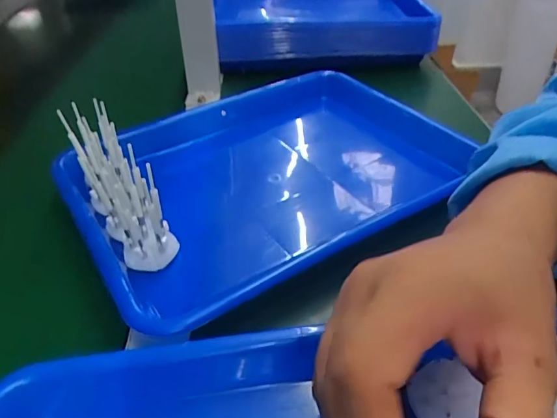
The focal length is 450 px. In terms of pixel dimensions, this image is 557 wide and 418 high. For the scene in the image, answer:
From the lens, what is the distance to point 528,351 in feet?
0.558

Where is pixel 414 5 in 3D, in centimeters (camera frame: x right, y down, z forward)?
(25.9, -38.6, 85.8)

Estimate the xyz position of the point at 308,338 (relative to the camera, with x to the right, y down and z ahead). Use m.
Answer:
(0.016, 0.072, 0.251)

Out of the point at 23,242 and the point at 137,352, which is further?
the point at 23,242

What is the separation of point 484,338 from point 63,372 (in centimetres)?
20.6

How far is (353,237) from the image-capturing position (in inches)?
12.35

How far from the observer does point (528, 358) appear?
0.169 meters

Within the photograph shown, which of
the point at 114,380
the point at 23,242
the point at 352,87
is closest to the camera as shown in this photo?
the point at 114,380

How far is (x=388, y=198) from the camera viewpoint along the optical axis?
408 mm

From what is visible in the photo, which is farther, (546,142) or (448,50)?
(448,50)

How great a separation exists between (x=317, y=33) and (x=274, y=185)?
0.268m

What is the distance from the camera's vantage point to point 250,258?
0.338 meters

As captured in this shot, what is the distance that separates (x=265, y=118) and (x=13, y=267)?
57.8 cm

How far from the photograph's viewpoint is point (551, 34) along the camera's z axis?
2.322m

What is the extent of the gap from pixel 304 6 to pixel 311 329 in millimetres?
583

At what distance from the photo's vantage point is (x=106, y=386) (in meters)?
0.238

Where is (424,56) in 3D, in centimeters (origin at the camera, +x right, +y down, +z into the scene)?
(20.1, -20.9, 62.1)

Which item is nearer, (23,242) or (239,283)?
(239,283)

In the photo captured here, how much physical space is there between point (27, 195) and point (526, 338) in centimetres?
80.5

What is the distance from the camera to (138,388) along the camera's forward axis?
24.0cm

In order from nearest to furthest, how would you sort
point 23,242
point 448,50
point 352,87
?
point 352,87
point 23,242
point 448,50

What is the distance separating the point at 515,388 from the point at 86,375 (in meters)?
0.203

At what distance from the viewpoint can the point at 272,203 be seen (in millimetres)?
387
